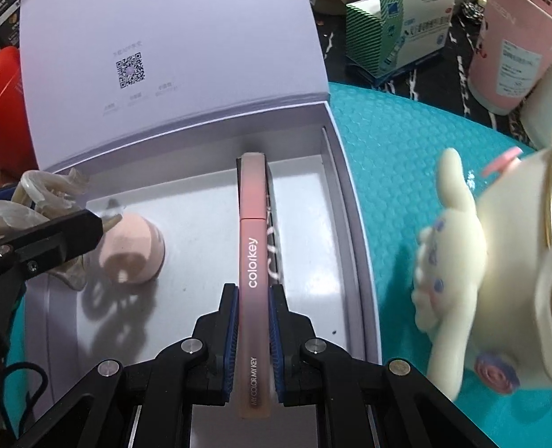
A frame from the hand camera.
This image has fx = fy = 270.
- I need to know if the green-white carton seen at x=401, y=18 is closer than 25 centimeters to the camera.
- Yes.
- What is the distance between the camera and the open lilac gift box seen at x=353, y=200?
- 12.4 centimeters.
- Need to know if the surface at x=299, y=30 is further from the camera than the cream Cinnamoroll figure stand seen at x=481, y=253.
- Yes.
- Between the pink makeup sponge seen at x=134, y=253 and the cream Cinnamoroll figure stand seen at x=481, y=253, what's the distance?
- 18.5 centimeters.
